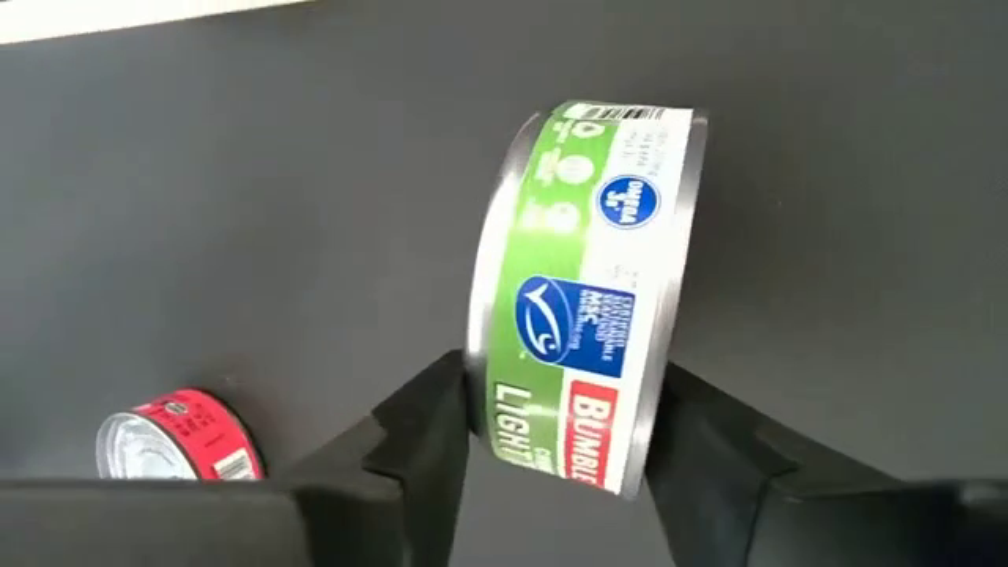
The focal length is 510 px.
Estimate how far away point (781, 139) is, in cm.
13.8
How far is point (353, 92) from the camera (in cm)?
19.3
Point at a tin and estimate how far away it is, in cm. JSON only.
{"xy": [592, 202], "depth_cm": 8.1}
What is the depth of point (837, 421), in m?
0.149
